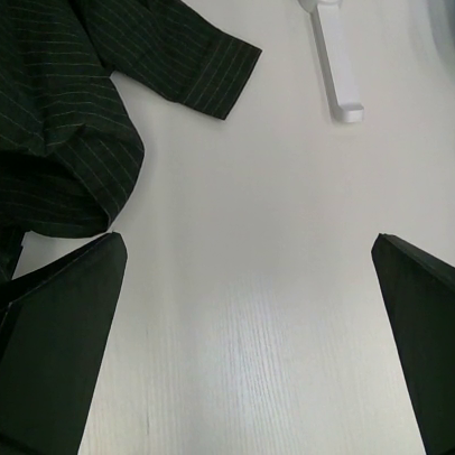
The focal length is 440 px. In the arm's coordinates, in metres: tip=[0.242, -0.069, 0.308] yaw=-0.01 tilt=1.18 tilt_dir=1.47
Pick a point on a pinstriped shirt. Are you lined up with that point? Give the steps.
Pinstriped shirt: pixel (19, 24)
Going straight down, the gripper lands at: (186, 299)
Error right in the image ≈ -0.156 m
Error up in the image ≈ 0.210 m
Image right, in the arm's axes = (cos(yaw), sin(yaw)) = (cos(-0.01), sin(-0.01)) = (1.000, -0.010)
Image up, in the arm's axes = (-sin(yaw), cos(yaw)) = (0.010, 1.000)
Move = error right × image right + error up × image up = -0.156 × (1.000, -0.010) + 0.210 × (0.010, 1.000) = (-0.154, 0.212) m
New position = tip + move = (0.242, -0.069) + (-0.154, 0.212) = (0.088, 0.143) m
Distance to move = √((-0.154)² + 0.212²) = 0.262 m
Lined up (within 0.02 m)? 0.262 ≥ 0.02, so no
